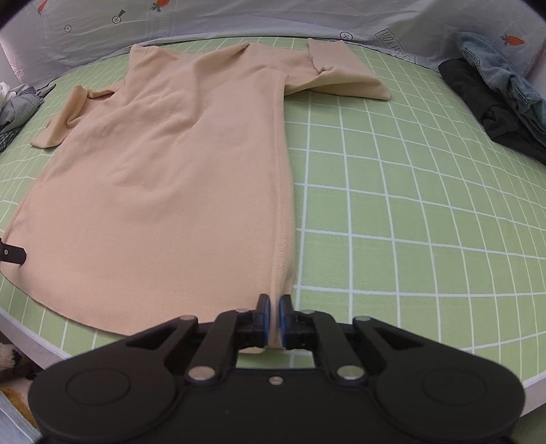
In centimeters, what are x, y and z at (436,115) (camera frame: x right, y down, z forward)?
(24.2, -18.4, 30.2)

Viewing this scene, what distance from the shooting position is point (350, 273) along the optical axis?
0.180m

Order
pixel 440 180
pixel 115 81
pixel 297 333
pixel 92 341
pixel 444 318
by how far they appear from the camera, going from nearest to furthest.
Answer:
pixel 297 333, pixel 92 341, pixel 444 318, pixel 440 180, pixel 115 81

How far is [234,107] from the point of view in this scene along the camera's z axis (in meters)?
0.269

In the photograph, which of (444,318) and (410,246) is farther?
(410,246)

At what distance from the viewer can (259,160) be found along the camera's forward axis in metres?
0.224

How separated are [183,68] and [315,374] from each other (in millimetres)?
386

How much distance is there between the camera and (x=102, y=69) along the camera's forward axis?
1.364ft

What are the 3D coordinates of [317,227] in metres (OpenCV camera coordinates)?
(0.031, -0.006, 0.200)

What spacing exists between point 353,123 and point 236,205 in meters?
0.178

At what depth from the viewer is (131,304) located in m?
0.146

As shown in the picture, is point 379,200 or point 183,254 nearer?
point 183,254

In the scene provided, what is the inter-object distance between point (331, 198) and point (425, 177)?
11.4 cm

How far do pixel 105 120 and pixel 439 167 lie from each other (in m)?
0.411

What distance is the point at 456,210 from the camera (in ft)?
0.698

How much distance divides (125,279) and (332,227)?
0.531ft

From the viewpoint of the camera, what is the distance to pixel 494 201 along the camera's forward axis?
22.3cm

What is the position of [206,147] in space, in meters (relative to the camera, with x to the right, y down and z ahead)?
(-0.072, -0.087, 0.234)

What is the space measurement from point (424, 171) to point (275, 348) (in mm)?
231

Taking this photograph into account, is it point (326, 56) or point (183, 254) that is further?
point (326, 56)

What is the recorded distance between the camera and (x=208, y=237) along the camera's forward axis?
173 millimetres

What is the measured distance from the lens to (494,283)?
17.3 cm

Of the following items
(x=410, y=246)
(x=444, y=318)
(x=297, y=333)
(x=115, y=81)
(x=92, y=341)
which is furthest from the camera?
(x=115, y=81)
